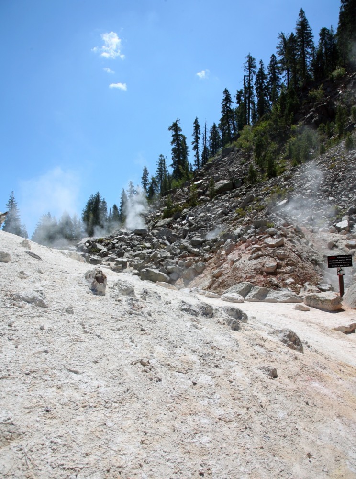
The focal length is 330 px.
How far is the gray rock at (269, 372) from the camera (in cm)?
445.3
